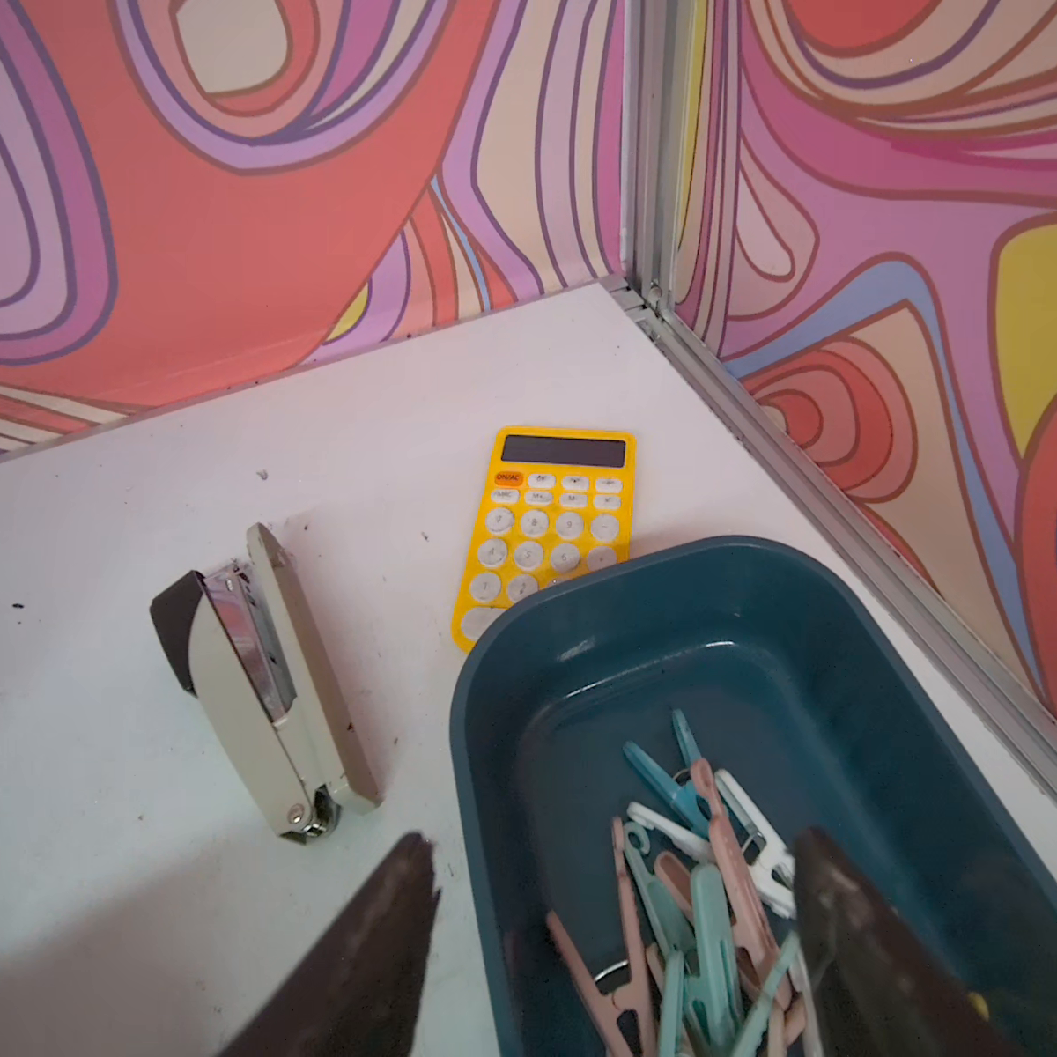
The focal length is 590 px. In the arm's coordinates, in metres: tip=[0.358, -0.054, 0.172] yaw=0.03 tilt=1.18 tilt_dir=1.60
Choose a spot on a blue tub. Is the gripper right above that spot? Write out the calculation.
Blue tub: at (707, 623)
Spot straight below the gripper: (610, 982)
Offset right in the image ≈ 0.045 m
Offset up in the image ≈ 0.130 m
Image right, in the arm's axes = (cos(yaw), sin(yaw)) = (cos(0.03), sin(0.03)) = (1.000, 0.030)
Image up, in the arm's axes = (-sin(yaw), cos(yaw)) = (-0.030, 1.000)
Move = offset right * image right + offset up * image up = 0.045 * (1.000, 0.030) + 0.130 * (-0.030, 1.000) = (0.041, 0.131) m
Goal = tip + move = (0.358, -0.054) + (0.041, 0.131) = (0.399, 0.077) m
Distance to move = sqrt(0.041^2 + 0.131^2) = 0.137 m
Lined up (within 0.02 m)? 0.137 >= 0.02, so no
